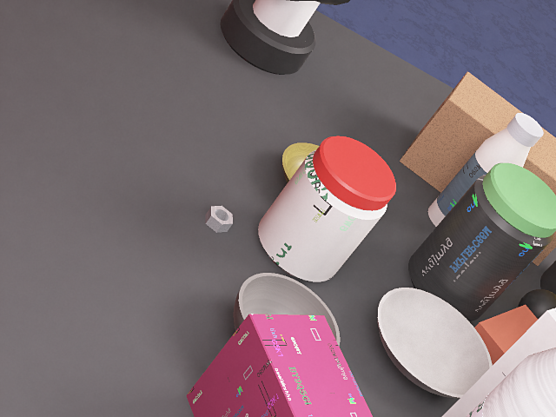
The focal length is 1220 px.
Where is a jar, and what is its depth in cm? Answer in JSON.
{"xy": [486, 240], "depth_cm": 99.3}
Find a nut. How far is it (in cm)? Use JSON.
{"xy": [219, 219], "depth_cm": 96.7}
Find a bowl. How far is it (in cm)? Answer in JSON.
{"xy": [431, 342], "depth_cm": 100.7}
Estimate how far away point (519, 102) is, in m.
3.420
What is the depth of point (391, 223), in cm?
110.7
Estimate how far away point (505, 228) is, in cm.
98.3
